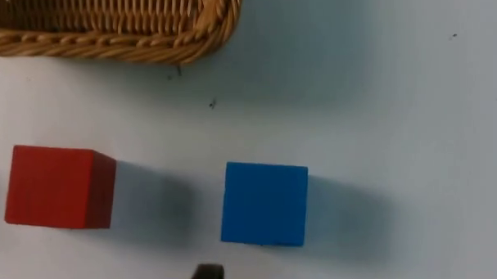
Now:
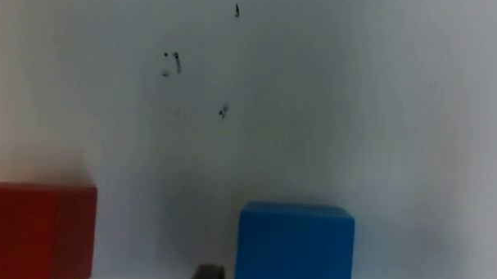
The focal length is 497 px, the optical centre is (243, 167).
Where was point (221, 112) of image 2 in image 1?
[211, 104]
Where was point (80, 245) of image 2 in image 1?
[104, 198]
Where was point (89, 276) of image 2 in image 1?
[109, 226]
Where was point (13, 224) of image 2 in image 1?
[60, 172]
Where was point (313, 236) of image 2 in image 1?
[278, 179]
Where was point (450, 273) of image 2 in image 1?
[381, 221]
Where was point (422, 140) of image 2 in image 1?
[358, 124]
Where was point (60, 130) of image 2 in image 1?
[88, 116]
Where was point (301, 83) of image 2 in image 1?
[271, 82]
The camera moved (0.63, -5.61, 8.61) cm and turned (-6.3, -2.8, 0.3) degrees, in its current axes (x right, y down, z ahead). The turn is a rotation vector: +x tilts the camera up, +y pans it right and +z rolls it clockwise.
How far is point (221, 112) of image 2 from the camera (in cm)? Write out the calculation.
In image 1: (211, 104)
Lens distortion: small
Corrected for the turn = (211, 104) rotated by (6.3, 2.8, -0.3) degrees = (234, 48)
Disparity in y = 48 - 112 = -64 px
Pixels from centre = 48 - 167 = -119 px
Depth = (focal length × move down - pixels from centre × move ahead) / disparity = (497 × (-5.61) - (-119) × 8.61) / (-64) = (-2788.17 - (-1024.59)) / (-64) = -1763.58 / (-64) = 27.6 cm
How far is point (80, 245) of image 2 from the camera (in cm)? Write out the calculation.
In image 1: (104, 198)
Lens distortion: small
Corrected for the turn = (104, 198) rotated by (6.3, 2.8, -0.3) degrees = (130, 144)
Disparity in y = 144 - 245 = -101 px
Pixels from centre = 144 - 167 = -23 px
Depth = (focal length × move down - pixels from centre × move ahead) / disparity = (497 × (-5.61) - (-23) × 8.61) / (-101) = (-2788.17 - (-198.03)) / (-101) = -2590.14 / (-101) = 25.6 cm
